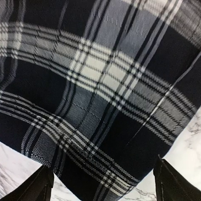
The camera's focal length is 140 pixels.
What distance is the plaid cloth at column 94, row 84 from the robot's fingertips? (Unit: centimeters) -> 7.5 cm
